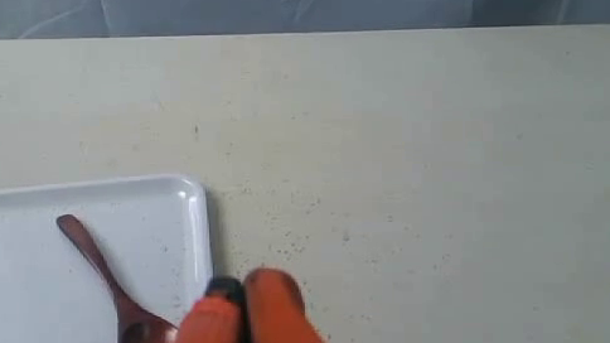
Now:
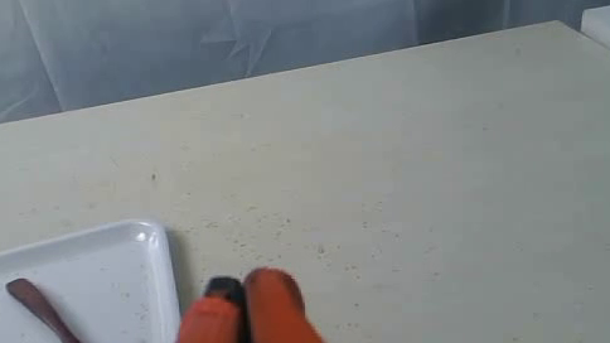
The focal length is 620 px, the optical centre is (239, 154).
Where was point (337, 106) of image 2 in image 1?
[380, 84]
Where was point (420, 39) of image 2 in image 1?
[474, 19]
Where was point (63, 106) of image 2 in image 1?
[111, 27]
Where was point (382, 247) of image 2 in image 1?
[402, 245]
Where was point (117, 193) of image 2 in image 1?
[161, 140]
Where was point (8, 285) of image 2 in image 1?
[58, 219]
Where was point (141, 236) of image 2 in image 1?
[182, 194]
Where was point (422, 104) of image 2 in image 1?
[464, 97]
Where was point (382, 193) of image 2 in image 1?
[410, 189]
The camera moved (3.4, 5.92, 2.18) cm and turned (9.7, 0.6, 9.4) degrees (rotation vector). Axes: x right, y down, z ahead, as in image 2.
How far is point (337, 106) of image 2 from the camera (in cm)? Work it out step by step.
Same point in image 1: (380, 84)
Lens distortion: small
With the camera's turn undone = (380, 84) rotated by (-9.7, -0.6, -9.4) degrees = (368, 168)
Shift in y = 168 - 106 = 62 px
Pixels from centre = 168 - 154 = 14 px
Depth = (focal length × move down - pixels from centre × move ahead) / shift = (620 × 5.92 - 14 × 2.18) / 62 = (3670.4 - 30.52) / 62 = 3639.88 / 62 = 58.7 cm
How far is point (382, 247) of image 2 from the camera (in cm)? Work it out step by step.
Same point in image 1: (402, 245)
Lens distortion: small
With the camera's turn undone = (402, 245) rotated by (-9.7, -0.6, -9.4) degrees = (423, 326)
Shift in y = 326 - 247 = 79 px
Pixels from centre = 326 - 154 = 172 px
Depth = (focal length × move down - pixels from centre × move ahead) / shift = (620 × 5.92 - 172 × 2.18) / 79 = (3670.4 - 374.96) / 79 = 3295.44 / 79 = 41.7 cm
